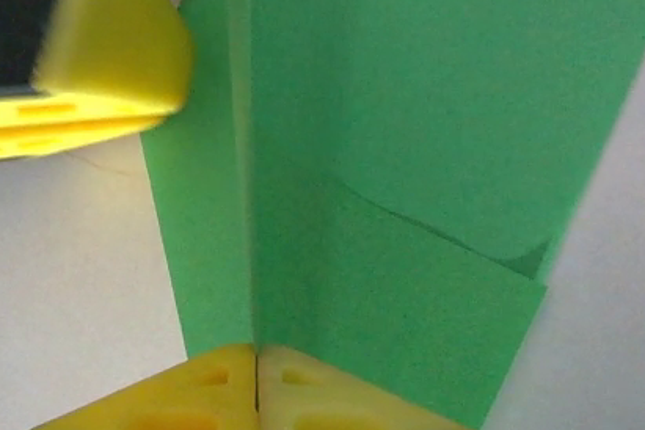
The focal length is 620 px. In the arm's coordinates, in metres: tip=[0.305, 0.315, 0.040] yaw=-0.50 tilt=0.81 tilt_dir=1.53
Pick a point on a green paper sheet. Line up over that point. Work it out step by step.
Green paper sheet: at (424, 5)
Going straight down, the gripper lands at: (319, 361)
Error right in the image ≈ 0.024 m
Error up in the image ≈ 0.069 m
Image right, in the arm's axes = (cos(yaw), sin(yaw)) = (cos(-0.50), sin(-0.50)) = (0.878, -0.479)
Image up, in the arm's axes = (-sin(yaw), cos(yaw)) = (0.479, 0.878)
Move = error right × image right + error up × image up = 0.024 × (0.878, -0.479) + 0.069 × (0.479, 0.878) = (0.054, 0.049) m
Target = tip + move = (0.305, 0.315) + (0.054, 0.049) = (0.359, 0.364) m
Length of the move = √(0.054² + 0.049²) = 0.073 m
Already lined up (within 0.02 m)? 0.073 ≥ 0.02, so no
